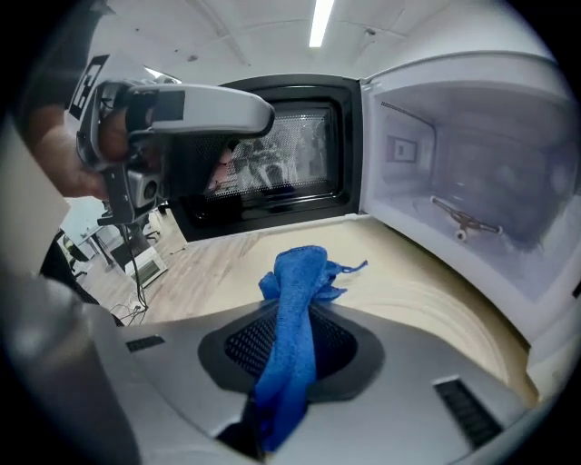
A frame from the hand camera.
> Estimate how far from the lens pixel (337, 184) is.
Somewhere near 229 mm.
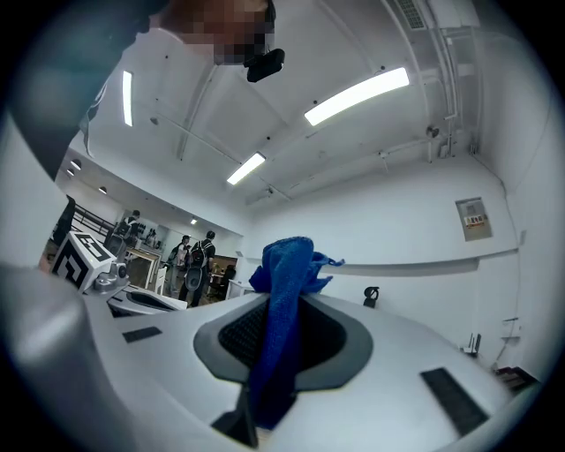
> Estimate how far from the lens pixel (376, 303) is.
Somewhere near 1439 mm.
